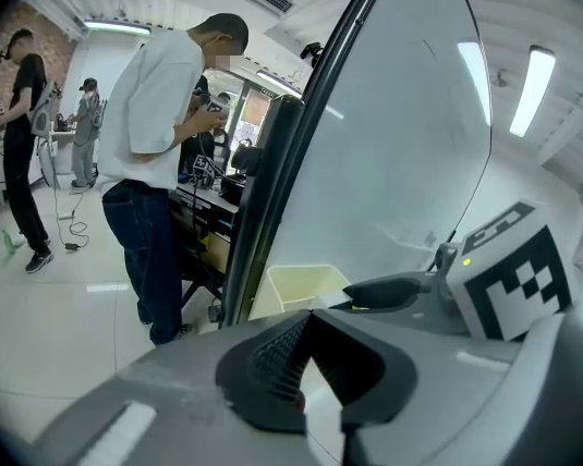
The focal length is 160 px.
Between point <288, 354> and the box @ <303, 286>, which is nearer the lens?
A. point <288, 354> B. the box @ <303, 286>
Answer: A
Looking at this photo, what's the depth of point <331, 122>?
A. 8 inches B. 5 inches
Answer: B
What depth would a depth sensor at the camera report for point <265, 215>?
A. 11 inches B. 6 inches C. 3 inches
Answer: B
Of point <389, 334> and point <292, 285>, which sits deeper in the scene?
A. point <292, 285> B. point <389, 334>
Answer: A
